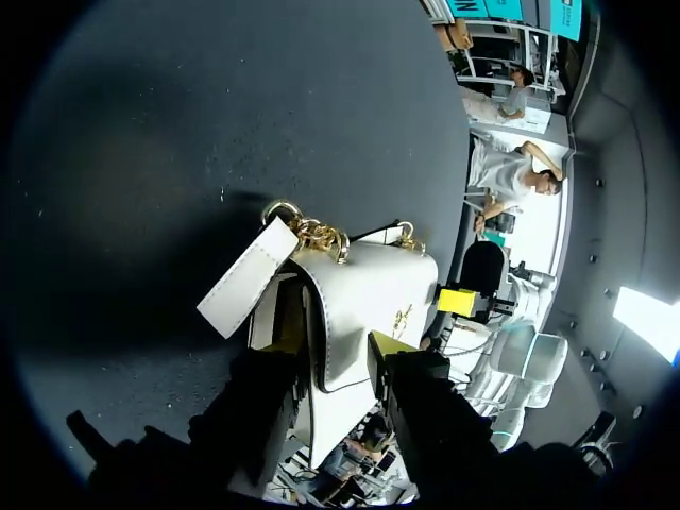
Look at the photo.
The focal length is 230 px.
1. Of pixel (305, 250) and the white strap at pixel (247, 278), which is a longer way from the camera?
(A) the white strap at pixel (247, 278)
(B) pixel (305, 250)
B
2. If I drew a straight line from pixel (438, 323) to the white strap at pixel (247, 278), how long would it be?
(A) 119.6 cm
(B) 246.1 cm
A
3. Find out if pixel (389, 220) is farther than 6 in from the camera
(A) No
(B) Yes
B
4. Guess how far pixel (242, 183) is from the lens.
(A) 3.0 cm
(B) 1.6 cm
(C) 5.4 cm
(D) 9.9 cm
D
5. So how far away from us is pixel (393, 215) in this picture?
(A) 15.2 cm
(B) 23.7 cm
B
